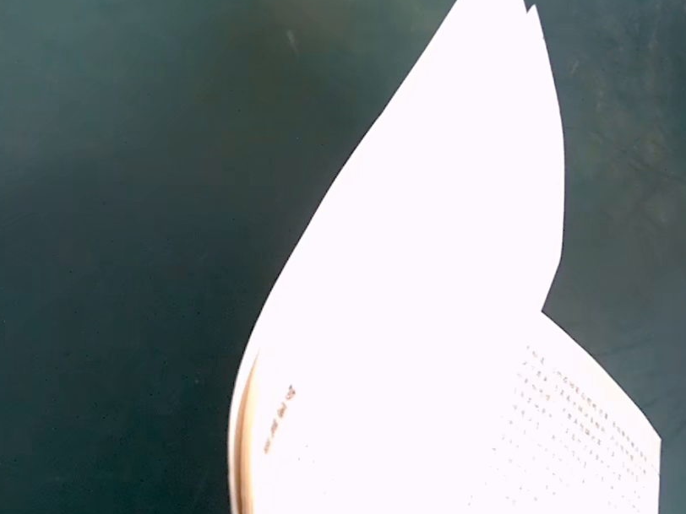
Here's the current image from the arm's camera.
[INFO] Euclidean the surface at [82, 404]–the surface at [251, 503] (millimeters): 67
[INFO] direct distance the surface at [655, 107]–the surface at [19, 158] (millimeters): 318
[INFO] depth reading for the surface at [28, 296] (millimeters): 135
